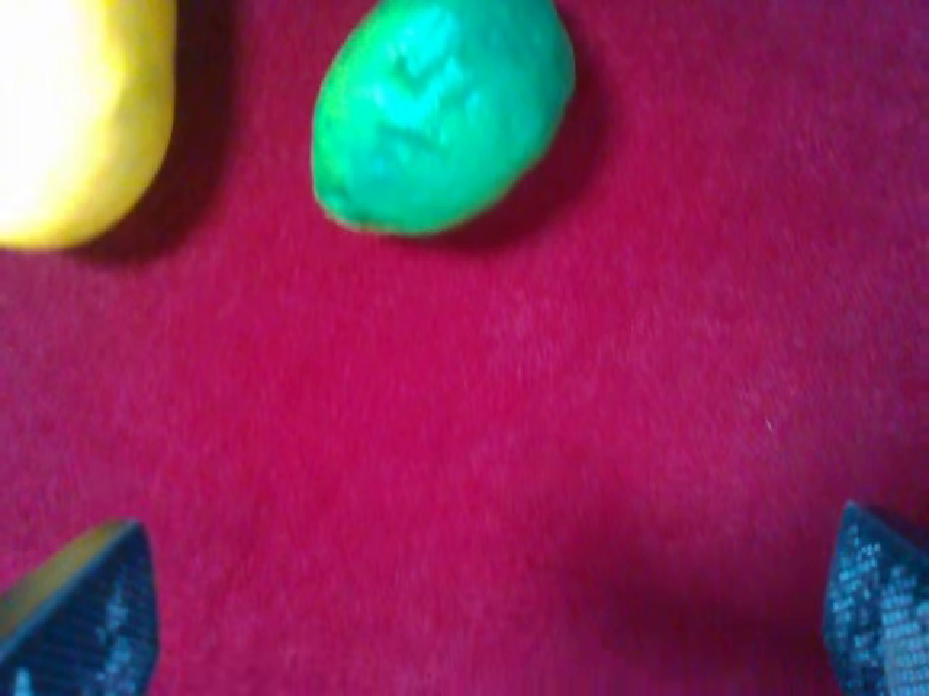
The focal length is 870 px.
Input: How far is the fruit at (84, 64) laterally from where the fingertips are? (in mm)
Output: 102 to the left
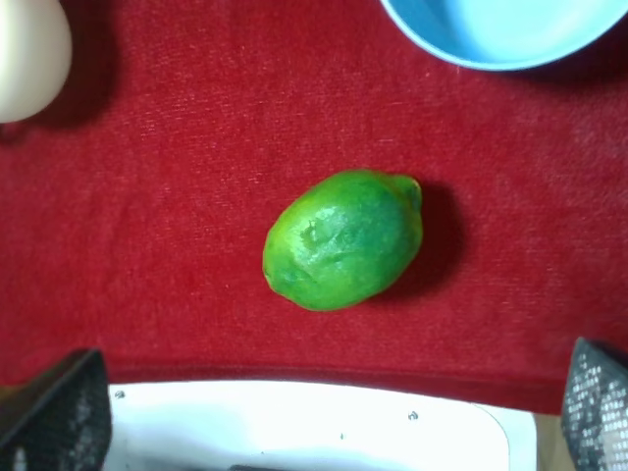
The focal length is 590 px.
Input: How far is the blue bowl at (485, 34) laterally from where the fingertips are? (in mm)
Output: 80 to the right
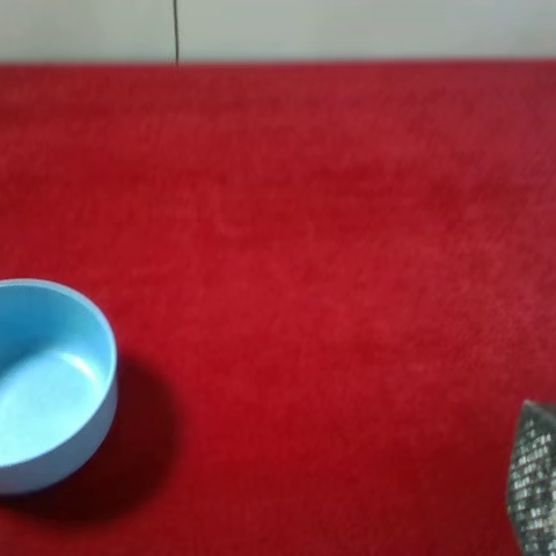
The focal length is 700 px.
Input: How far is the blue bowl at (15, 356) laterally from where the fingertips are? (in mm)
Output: 129 to the left
